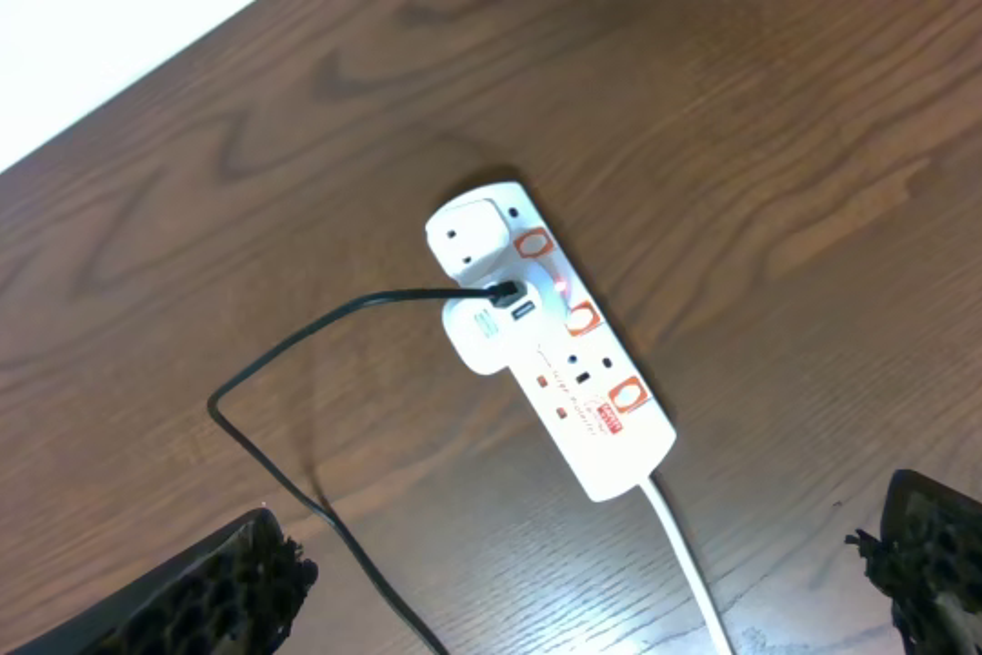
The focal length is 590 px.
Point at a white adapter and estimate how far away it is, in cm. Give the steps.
Pixel: (541, 335)
Endpoints: (447, 203), (631, 489)
Size in pixels = sqrt((631 - 447)^2 + (489 - 203)^2) = 340 px
Actual size ≈ 20.7 cm
Distance = focal length * actual size / size in pixels = 590 * 20.7 / 340 = 35.9 cm
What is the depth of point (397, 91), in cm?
39.9
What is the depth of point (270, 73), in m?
0.409
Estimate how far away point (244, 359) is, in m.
0.406
